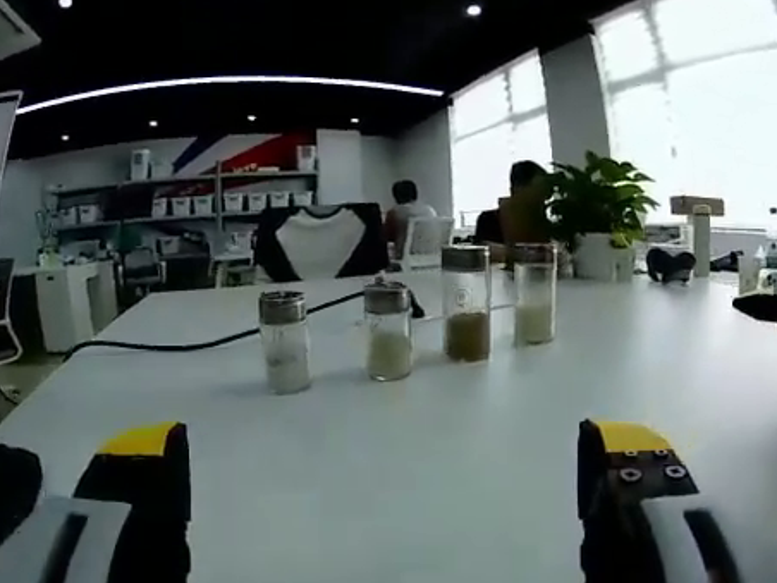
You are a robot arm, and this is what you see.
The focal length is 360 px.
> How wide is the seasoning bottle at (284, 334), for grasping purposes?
Approximately 4.2 centimeters.
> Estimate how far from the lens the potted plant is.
Approximately 85.5 centimeters.
